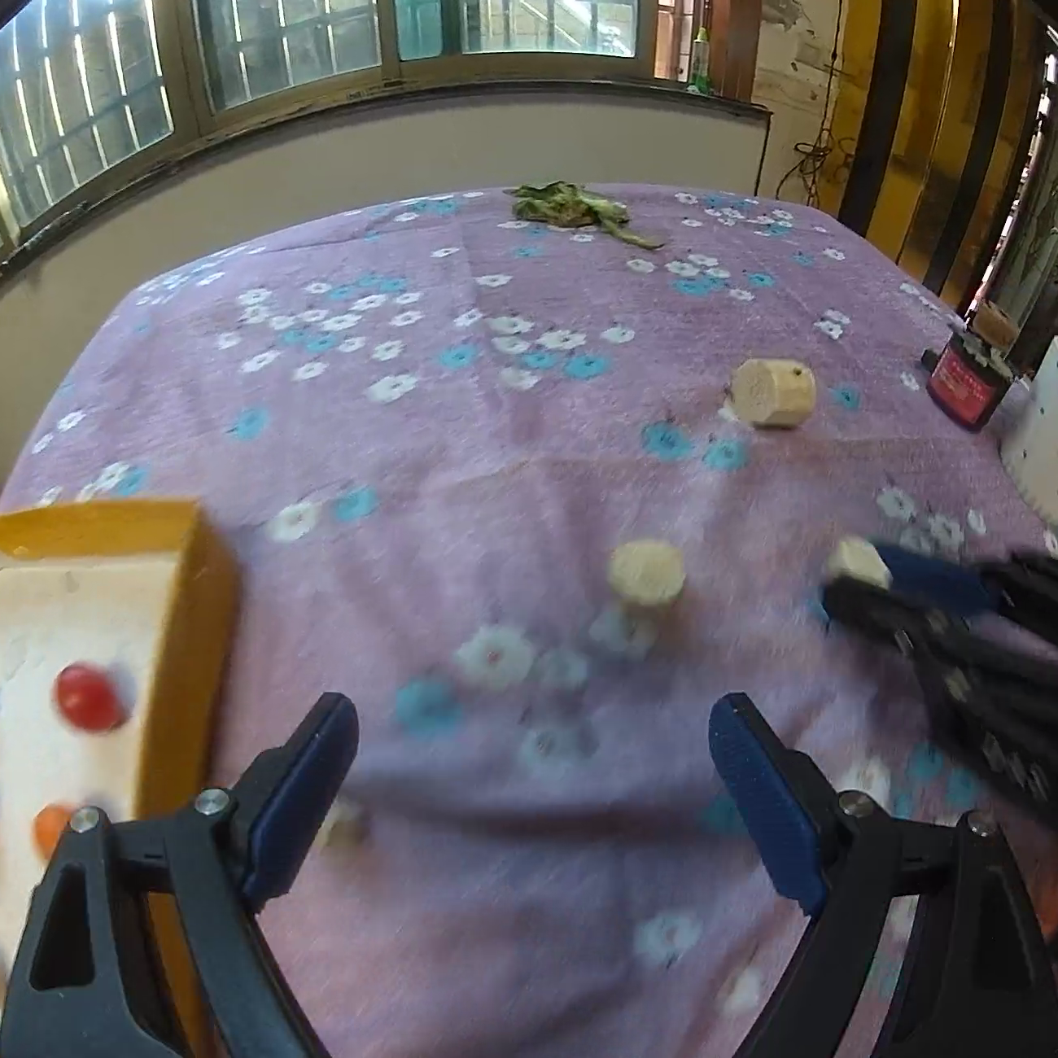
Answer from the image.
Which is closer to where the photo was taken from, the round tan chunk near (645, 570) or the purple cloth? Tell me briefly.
Closer: the round tan chunk
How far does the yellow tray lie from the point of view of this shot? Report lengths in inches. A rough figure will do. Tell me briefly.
Roughly 7 inches from the viewpoint.
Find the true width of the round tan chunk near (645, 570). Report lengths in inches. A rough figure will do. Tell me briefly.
1 inch
